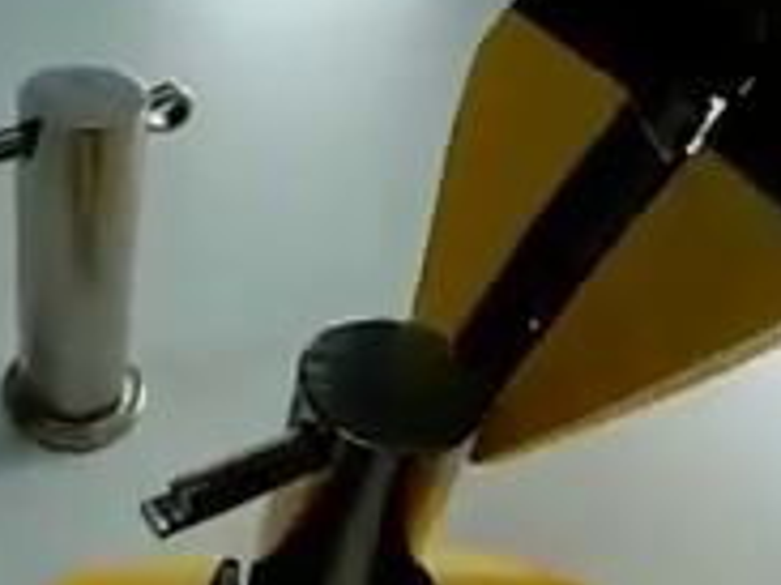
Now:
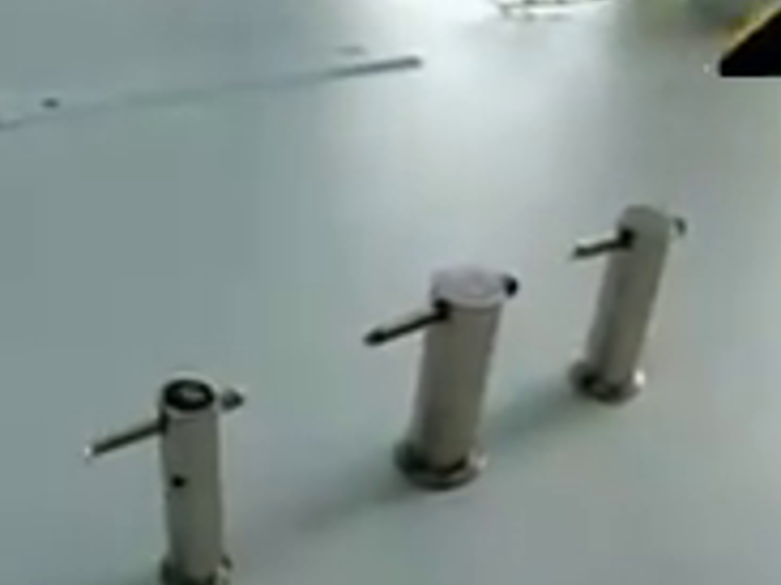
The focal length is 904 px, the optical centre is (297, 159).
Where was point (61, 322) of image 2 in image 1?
out of view
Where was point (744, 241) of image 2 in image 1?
hidden
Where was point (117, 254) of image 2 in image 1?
out of view
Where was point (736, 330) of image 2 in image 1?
hidden
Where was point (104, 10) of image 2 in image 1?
out of view
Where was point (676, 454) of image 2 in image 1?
hidden
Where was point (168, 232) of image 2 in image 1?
out of view
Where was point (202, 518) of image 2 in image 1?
out of view
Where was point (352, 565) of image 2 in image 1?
out of view
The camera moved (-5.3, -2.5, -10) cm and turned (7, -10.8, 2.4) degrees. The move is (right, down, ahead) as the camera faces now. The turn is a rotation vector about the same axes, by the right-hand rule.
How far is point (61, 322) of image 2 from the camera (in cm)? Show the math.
Match in image 1: out of view, so can't triangulate
Estimated depth ≈ 32.0 cm
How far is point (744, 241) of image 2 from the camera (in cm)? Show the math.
Match in image 1: hidden, so can't triangulate
Estimated depth ≈ 40.1 cm
